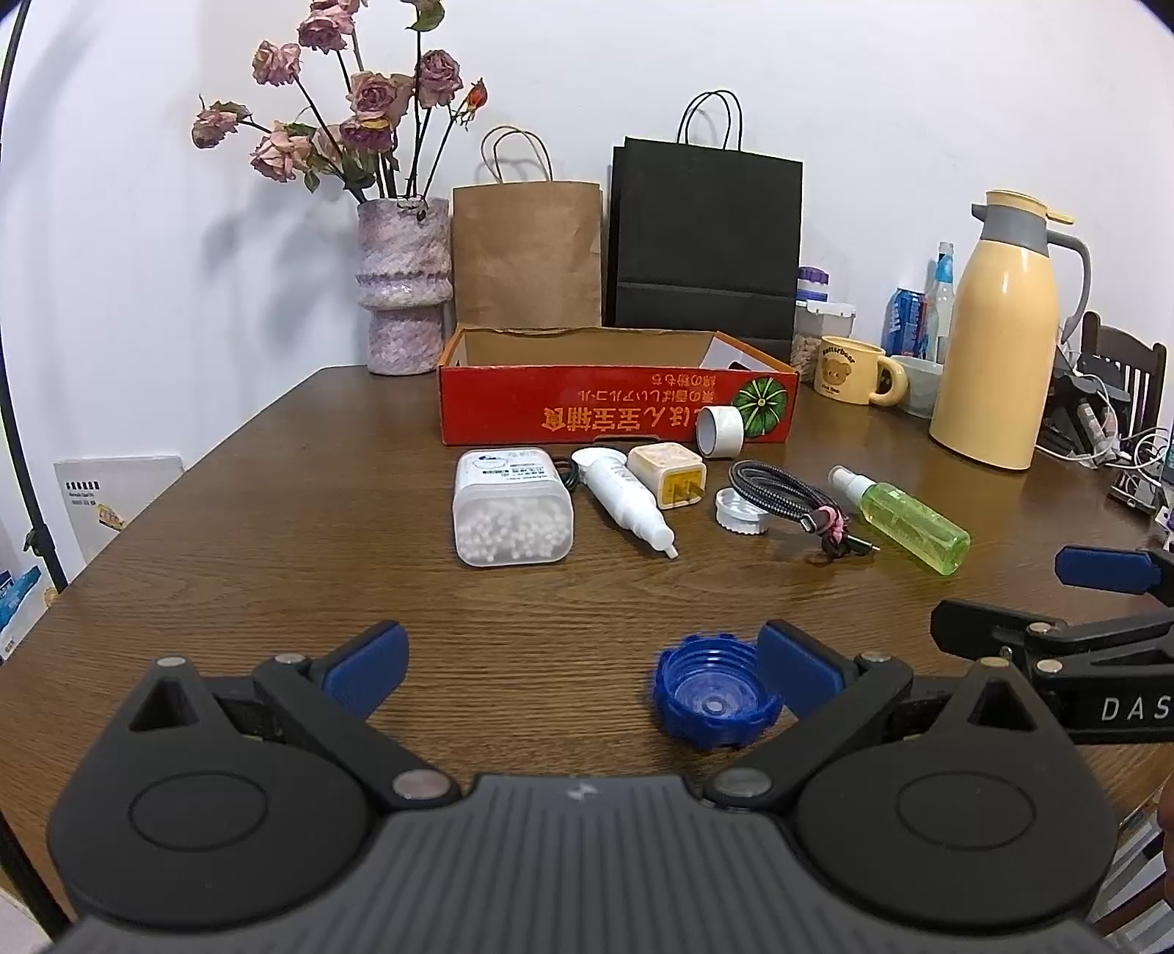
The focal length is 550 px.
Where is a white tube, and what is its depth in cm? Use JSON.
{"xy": [617, 488], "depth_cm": 34.8}
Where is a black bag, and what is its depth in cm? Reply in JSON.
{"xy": [703, 230], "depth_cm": 65.9}
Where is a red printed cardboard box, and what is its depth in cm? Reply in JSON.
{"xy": [577, 385], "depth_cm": 46.0}
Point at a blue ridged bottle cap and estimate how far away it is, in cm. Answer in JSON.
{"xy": [711, 700], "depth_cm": 19.7}
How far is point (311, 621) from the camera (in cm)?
25.1
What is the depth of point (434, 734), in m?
0.196
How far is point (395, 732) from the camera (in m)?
0.196
